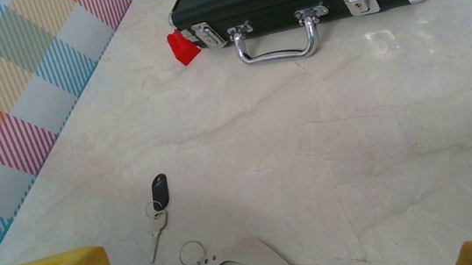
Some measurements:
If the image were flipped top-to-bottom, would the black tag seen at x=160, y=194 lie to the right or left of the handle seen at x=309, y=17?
left

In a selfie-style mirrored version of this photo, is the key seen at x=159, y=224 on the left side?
no

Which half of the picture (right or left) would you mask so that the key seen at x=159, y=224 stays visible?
right

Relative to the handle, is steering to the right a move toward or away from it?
toward

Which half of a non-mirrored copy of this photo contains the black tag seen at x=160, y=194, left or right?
left

